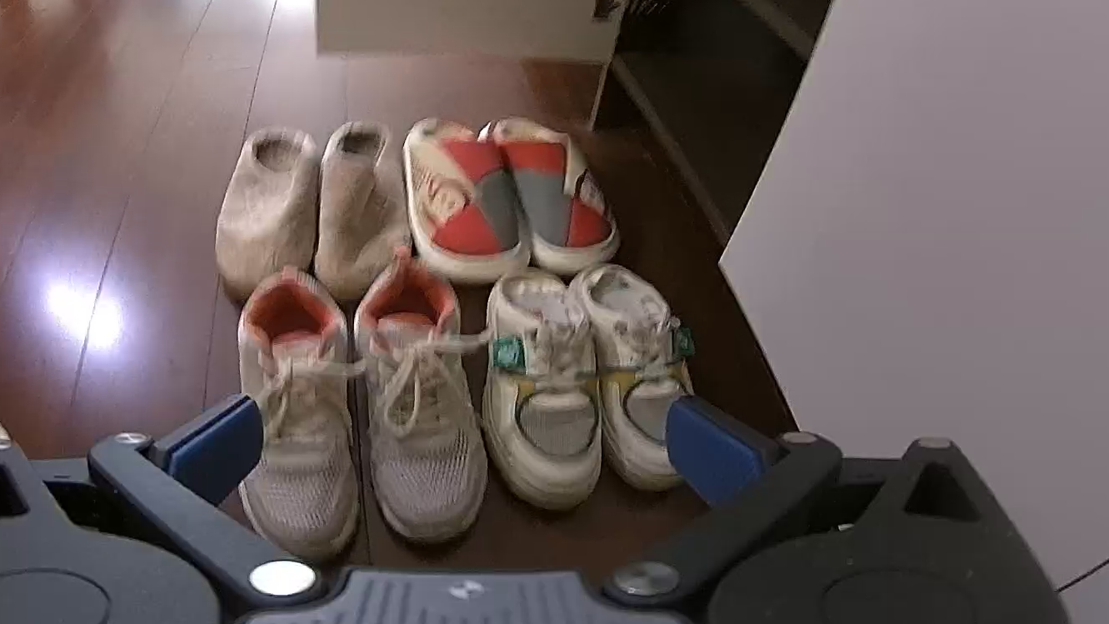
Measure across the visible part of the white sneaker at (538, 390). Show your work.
Actual span ~ 9.6 cm
Endpoints: (485, 392), (597, 388)
Apparent span = sqrt((597 - 485)**2 + (392 - 388)**2) = 112 px
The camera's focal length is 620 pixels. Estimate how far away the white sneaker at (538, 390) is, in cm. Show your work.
Distance from the camera = focal length * actual span / apparent span = 620 * 9.6 / 112 = 53.1 cm
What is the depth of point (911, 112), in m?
0.302
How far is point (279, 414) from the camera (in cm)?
44.7
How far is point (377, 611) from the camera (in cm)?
5.1
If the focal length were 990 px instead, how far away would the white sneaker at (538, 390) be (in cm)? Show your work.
Distance from the camera = focal length * actual span / apparent span = 990 * 9.6 / 112 = 84.9 cm
